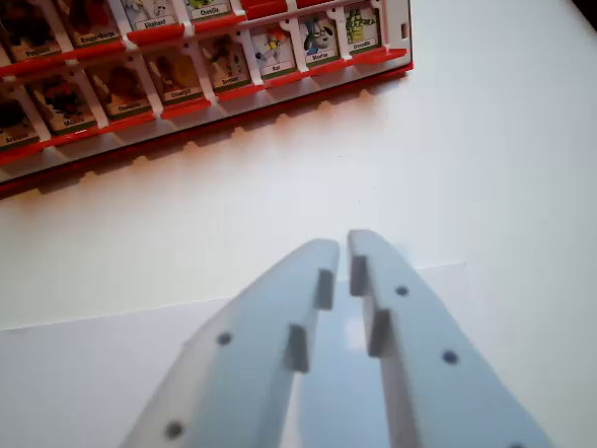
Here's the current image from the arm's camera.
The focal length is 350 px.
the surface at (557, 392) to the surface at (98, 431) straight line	9.7 inches
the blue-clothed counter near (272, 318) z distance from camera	not in frame
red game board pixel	(183, 106)
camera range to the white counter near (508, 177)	9.3 inches
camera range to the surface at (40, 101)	7.7 inches
